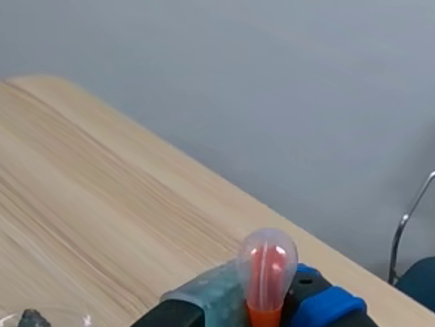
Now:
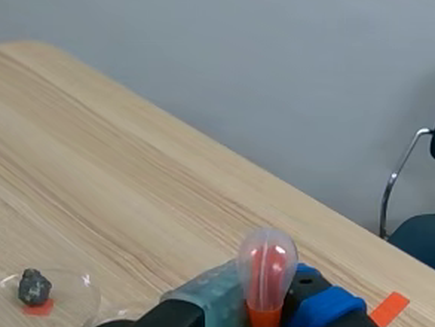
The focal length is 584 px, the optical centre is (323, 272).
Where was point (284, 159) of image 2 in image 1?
[295, 197]
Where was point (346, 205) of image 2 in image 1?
[356, 245]
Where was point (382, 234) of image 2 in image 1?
[391, 277]
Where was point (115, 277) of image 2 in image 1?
[116, 319]
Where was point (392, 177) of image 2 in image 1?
[404, 219]
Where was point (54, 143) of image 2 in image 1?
[64, 178]
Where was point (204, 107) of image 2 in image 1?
[217, 143]
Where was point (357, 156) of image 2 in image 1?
[368, 196]
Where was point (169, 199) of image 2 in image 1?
[177, 239]
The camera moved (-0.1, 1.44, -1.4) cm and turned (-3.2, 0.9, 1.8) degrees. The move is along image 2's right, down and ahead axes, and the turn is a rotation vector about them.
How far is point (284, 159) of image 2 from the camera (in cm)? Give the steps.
Match in image 1: (295, 197)
Lens distortion: small
Without the rotation = (295, 197) rotated by (3.2, -0.9, -1.8) degrees = (283, 165)
Disparity in y = 165 - 159 = 6 px, too small to triangulate
Depth ≈ 121.0 cm
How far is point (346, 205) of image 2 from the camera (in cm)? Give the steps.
Match in image 1: (356, 245)
Lens distortion: small
Without the rotation = (356, 245) rotated by (3.2, -0.9, -1.8) degrees = (346, 211)
Disparity in y = 211 - 205 = 6 px, too small to triangulate
Depth ≈ 128.4 cm
